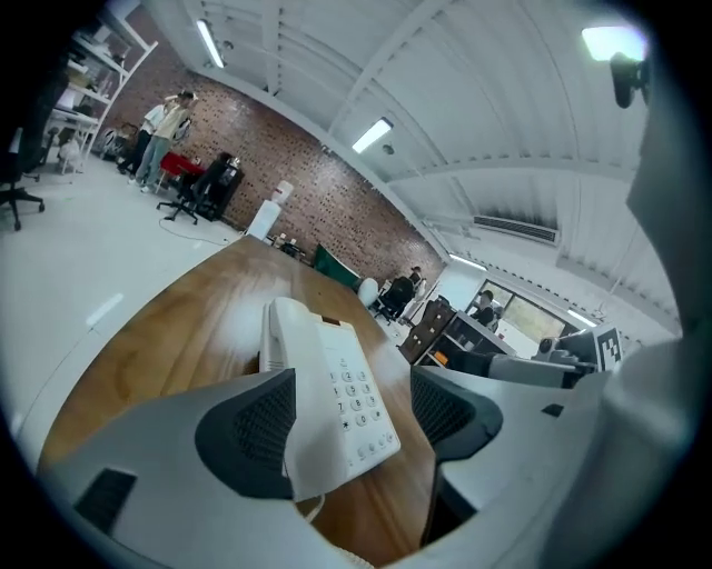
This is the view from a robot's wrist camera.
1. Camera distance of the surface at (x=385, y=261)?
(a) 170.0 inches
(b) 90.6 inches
a
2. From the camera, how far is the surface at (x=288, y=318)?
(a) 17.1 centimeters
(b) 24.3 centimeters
a
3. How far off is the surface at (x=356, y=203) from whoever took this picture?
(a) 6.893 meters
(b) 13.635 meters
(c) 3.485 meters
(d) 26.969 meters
c
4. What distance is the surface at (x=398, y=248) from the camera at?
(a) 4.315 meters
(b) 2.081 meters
a
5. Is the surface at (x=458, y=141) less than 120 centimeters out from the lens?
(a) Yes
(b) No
b
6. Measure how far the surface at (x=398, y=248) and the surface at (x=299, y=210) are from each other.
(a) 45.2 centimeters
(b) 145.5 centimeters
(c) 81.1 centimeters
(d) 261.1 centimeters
d
